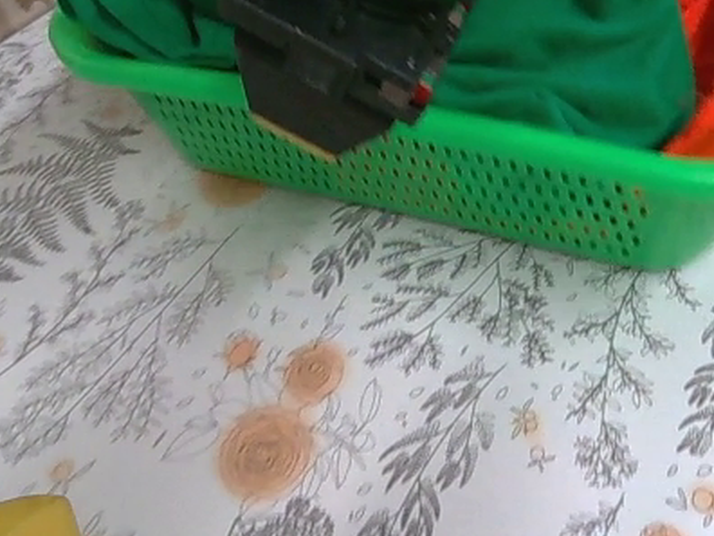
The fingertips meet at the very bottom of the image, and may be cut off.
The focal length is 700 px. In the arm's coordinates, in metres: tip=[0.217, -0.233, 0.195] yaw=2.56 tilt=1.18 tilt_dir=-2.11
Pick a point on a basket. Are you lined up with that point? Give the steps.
Basket: pixel (529, 184)
Where the gripper would land if lowered vertically: below the image
Offset right in the image ≈ 0.035 m
Offset up in the image ≈ 0.186 m
Image right, in the arm's axes = (cos(yaw), sin(yaw)) = (cos(2.56), sin(2.56)) = (-0.836, 0.549)
Image up, in the arm's axes = (-sin(yaw), cos(yaw)) = (-0.549, -0.836)
Move = offset right · image right + offset up · image up = 0.035 · (-0.836, 0.549) + 0.186 · (-0.549, -0.836) = (-0.131, -0.136) m
Goal = tip + move = (0.217, -0.233) + (-0.131, -0.136) = (0.086, -0.369) m
Length of the move = √((-0.131)² + (-0.136)²) = 0.189 m
Lined up (within 0.02 m)? 0.189 ≥ 0.02, so no
